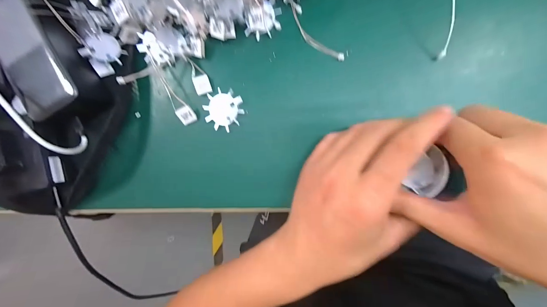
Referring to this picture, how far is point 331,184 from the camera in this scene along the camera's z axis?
0.599ft

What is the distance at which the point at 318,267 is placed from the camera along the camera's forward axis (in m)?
0.19

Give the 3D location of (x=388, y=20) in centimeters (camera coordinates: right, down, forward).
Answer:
(12.0, -14.0, 26.1)

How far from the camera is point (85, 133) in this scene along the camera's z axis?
0.25 meters

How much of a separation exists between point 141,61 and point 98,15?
0.06 m

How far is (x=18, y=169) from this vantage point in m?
0.24

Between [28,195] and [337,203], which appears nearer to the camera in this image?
[337,203]

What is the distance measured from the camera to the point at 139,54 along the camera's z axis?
25.4 cm

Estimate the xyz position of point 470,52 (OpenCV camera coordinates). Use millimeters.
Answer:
(200, -103, 253)

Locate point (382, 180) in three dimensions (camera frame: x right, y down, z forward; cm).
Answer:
(7.1, 1.7, 16.2)

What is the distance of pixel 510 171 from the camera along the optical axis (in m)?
0.14

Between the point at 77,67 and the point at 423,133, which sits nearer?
the point at 423,133

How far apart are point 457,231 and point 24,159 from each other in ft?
1.22

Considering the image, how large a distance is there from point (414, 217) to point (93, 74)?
32.6 centimetres

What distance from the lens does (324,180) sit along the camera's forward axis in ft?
0.61

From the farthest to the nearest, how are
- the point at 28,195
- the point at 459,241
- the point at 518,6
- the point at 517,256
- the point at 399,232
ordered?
the point at 28,195 > the point at 518,6 > the point at 399,232 > the point at 459,241 > the point at 517,256

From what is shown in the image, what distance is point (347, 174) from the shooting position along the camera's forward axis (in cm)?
17.8

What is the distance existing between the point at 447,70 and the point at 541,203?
0.19m

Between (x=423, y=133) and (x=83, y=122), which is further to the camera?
(x=83, y=122)

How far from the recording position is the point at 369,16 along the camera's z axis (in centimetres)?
26.1

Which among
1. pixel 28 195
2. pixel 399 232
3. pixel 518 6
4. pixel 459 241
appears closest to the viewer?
pixel 459 241

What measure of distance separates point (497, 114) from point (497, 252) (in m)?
0.09

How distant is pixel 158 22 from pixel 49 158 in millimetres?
173
